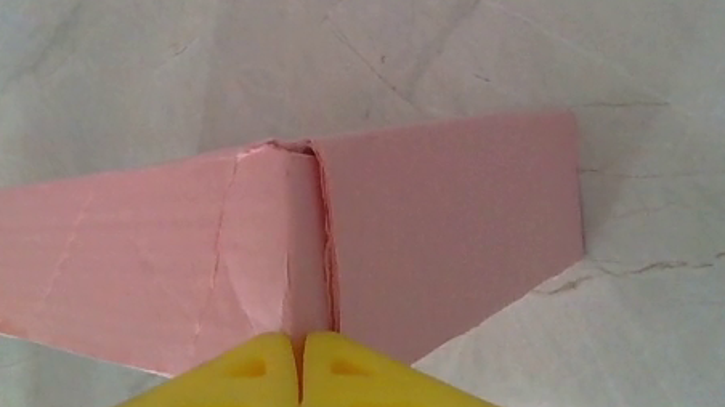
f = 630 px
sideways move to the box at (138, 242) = left 0.032 metres
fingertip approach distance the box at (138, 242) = 0.035 metres
